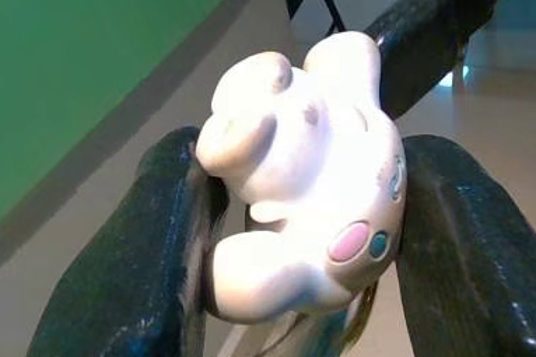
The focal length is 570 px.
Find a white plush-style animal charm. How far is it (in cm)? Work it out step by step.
Pixel: (305, 179)
Endpoints: (293, 67), (314, 311)
Size in the image = √((314 − 293)² + (311 − 67)²) = 245 px
Physical size ≈ 3.8 cm
Depth = focal length × physical size / size in the image = 570 × 3.8 / 245 = 8.8 cm
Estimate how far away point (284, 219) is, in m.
0.08
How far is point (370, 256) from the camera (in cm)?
7.9
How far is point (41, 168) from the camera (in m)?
0.53
